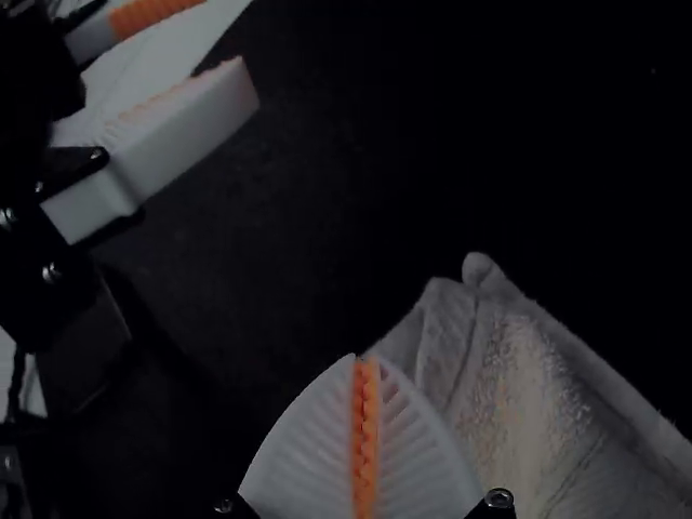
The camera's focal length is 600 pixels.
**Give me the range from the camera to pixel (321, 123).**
327 millimetres

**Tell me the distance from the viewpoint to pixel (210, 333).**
326 millimetres

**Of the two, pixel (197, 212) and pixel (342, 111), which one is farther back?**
pixel (197, 212)

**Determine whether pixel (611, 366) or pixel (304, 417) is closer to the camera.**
pixel (304, 417)

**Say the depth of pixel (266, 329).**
301 millimetres

